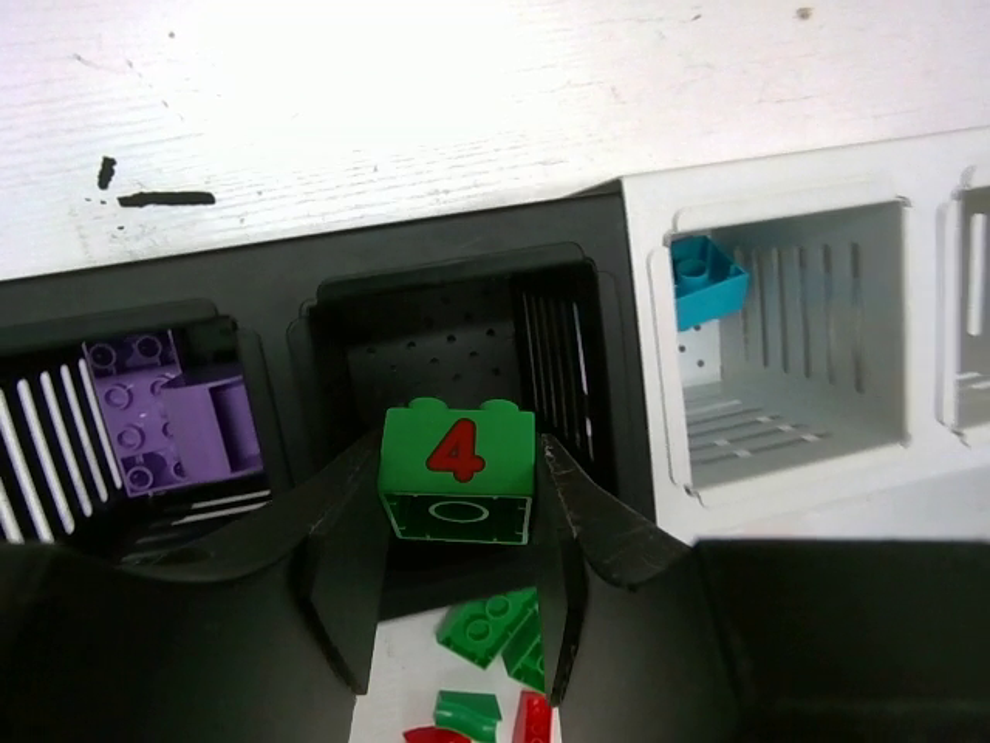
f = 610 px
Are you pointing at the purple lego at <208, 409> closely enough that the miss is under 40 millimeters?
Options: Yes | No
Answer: No
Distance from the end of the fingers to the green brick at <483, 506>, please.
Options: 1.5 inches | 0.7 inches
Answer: 0.7 inches
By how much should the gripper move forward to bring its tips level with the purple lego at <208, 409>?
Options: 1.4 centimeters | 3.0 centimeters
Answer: 3.0 centimeters
